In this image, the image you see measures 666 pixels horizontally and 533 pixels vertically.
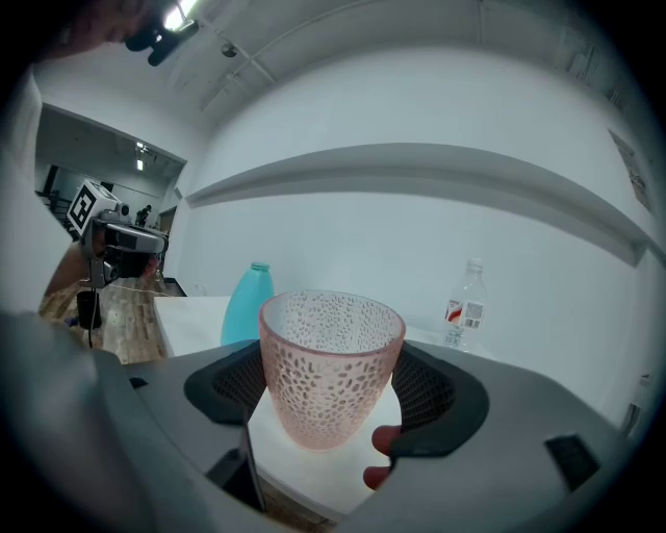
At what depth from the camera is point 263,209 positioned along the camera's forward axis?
1.10 m

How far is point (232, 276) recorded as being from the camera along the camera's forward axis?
47.46 inches

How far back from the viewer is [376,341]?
9.2 cm

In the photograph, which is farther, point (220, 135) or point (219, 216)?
point (220, 135)

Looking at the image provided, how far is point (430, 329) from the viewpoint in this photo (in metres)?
0.54

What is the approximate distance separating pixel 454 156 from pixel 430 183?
159 millimetres

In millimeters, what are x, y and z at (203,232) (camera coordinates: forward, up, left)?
(1671, 396, 1615)

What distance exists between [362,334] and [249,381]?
7.2 centimetres

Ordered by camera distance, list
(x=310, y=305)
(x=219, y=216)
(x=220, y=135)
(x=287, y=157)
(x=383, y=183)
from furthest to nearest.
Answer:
1. (x=220, y=135)
2. (x=219, y=216)
3. (x=287, y=157)
4. (x=383, y=183)
5. (x=310, y=305)

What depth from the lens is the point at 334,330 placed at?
0.335ft

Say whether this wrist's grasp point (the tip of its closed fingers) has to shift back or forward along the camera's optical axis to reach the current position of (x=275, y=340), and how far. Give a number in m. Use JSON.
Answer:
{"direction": "back", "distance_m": 0.048}

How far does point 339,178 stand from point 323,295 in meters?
0.87

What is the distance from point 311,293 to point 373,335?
1.92 inches

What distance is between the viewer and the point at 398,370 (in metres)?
0.07

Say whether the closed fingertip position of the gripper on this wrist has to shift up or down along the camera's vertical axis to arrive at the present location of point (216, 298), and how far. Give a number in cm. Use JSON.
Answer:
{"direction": "down", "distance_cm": 4.6}

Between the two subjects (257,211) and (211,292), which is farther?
(211,292)

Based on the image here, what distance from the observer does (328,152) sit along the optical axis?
2.332 feet

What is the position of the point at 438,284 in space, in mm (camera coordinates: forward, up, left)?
(551, -84, -430)

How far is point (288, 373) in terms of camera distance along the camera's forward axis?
5.7 cm

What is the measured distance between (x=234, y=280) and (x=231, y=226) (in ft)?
1.71

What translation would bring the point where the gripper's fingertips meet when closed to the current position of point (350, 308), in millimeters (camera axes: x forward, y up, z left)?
(-4, 23, -20)

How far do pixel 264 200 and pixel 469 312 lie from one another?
4.259 ft

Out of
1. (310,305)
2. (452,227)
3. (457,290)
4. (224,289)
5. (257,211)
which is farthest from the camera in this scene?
(224,289)

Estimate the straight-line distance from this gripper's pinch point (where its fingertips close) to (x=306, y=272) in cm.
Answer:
75.1

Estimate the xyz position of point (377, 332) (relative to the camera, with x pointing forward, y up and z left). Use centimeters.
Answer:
(9.3, -4.4, -3.0)

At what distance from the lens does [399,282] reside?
0.62 meters
